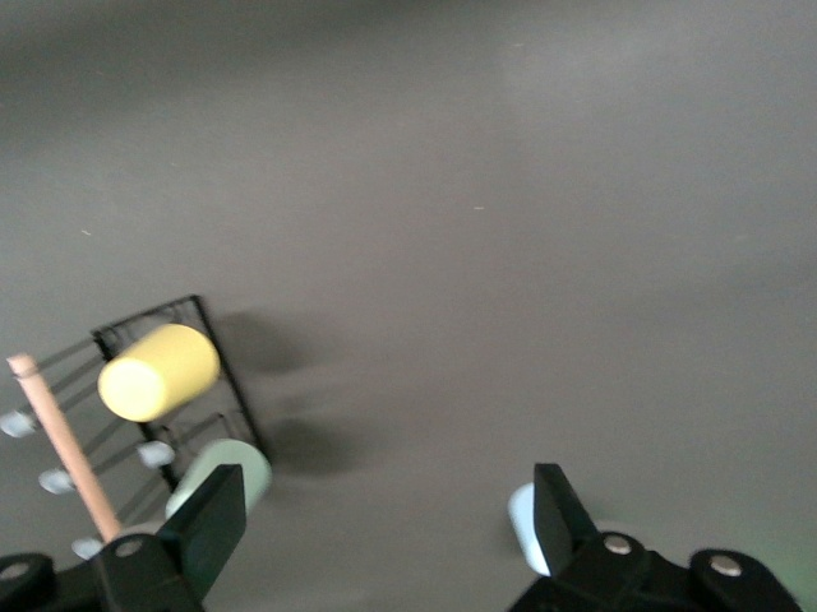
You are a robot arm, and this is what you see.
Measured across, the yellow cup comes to 7.0 cm.
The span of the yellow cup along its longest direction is 10.9 cm.
